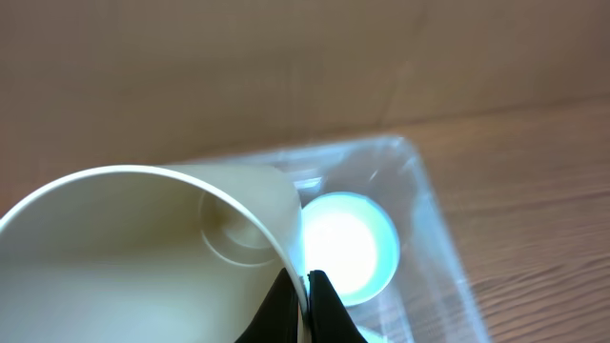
From the viewpoint of this photo, the cream cup at column 143, row 249 is 0.138m away.
Point column 361, row 117 has a depth from the camera of 0.462m.
The depth of point column 432, row 257 is 0.402m.
The distance from the camera to point column 411, row 133 is 0.496m.
Going straight from the cream cup at column 143, row 249 to point column 135, row 125 covers 0.300m.
Checking point column 135, row 125 against point column 86, row 88, the one with less depth is point column 86, row 88.
